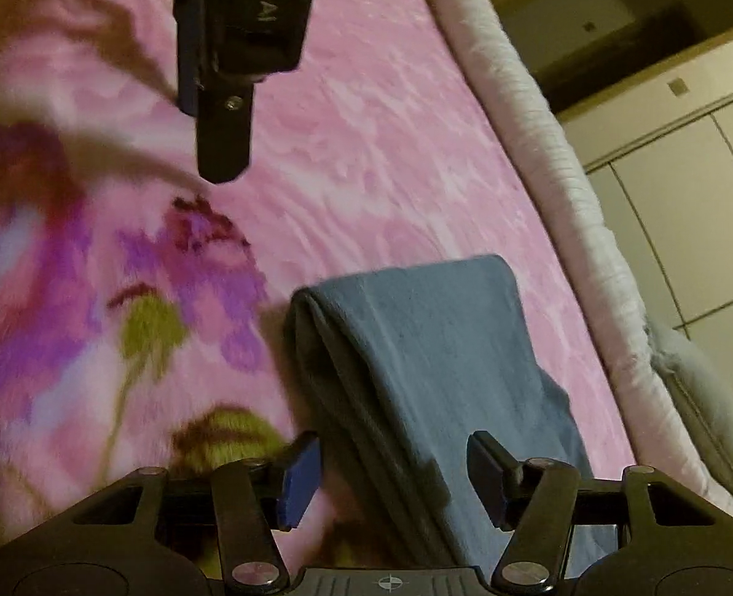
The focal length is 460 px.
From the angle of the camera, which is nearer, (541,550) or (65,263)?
(541,550)

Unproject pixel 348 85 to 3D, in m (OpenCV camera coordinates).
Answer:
(-0.015, -0.161, 0.323)

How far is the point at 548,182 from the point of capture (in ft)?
2.678

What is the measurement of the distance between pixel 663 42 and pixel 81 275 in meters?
3.413

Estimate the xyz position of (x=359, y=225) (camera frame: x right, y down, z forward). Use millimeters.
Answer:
(-4, -38, 239)

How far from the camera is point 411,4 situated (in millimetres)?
859

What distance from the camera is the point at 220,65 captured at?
0.318 feet

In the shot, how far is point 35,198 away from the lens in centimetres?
10.8

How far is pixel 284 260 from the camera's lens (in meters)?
0.179

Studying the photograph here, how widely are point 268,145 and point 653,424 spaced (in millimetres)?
810

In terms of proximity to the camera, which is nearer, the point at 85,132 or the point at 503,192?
the point at 85,132

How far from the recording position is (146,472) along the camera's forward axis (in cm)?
8.8

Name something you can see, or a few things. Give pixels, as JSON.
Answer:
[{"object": "folded blue garment", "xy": [440, 361]}]

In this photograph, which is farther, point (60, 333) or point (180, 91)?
point (180, 91)

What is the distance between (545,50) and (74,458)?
11.041 feet

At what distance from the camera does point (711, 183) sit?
1652mm

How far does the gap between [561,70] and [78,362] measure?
3.284 m

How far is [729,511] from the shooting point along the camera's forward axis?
0.612m
